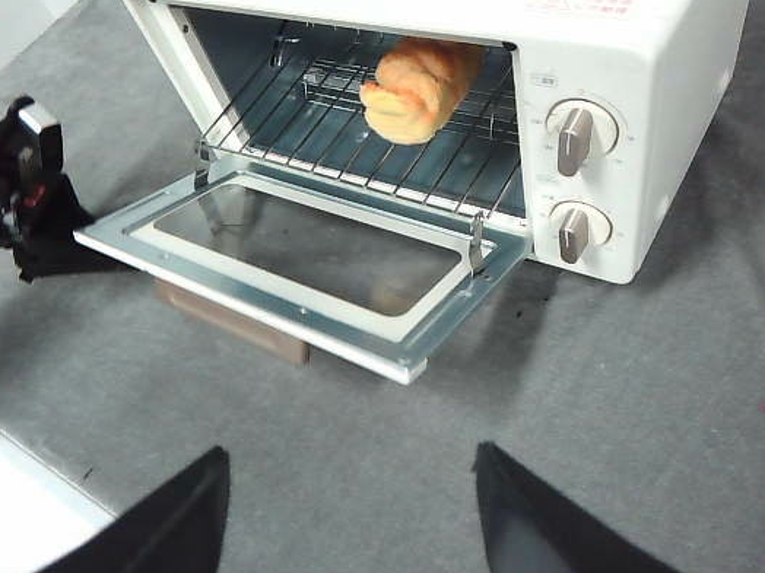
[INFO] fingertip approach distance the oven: 21 centimeters
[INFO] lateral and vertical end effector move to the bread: Right 4 centimeters; up 5 centimeters
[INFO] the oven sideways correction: Right 14 centimeters
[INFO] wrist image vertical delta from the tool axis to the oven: Up 7 centimeters
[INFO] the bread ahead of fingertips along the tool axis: 33 centimeters
